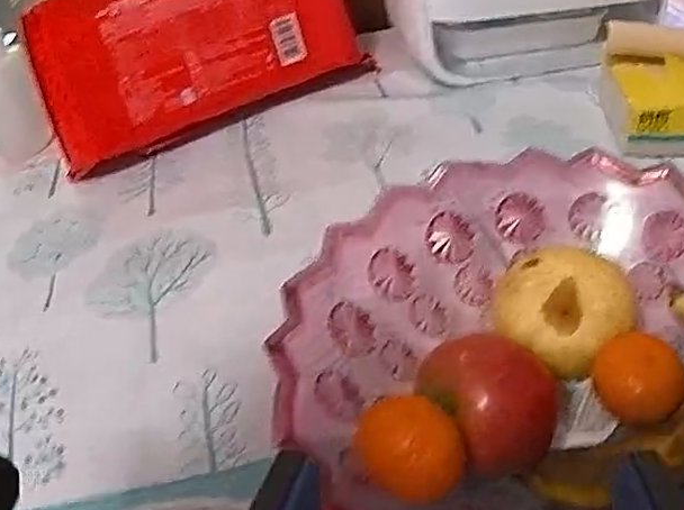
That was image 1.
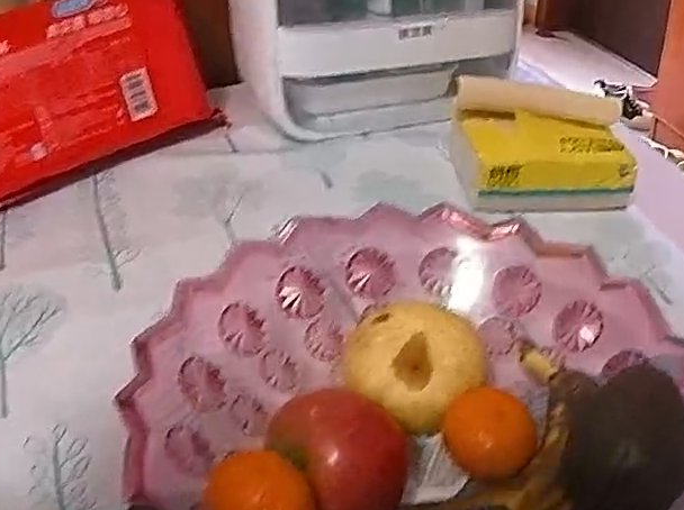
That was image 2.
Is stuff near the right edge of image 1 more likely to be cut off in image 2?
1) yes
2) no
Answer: 2)
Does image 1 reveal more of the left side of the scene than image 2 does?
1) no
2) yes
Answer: 2)
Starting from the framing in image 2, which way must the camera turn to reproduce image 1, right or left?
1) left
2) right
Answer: 1)
